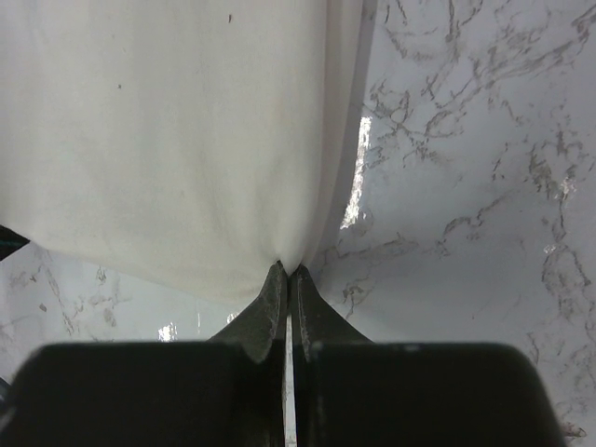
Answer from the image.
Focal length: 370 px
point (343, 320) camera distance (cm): 9.0
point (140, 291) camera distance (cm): 21.6
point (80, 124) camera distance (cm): 18.4
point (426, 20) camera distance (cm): 10.6
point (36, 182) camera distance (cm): 20.6
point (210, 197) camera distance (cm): 15.8
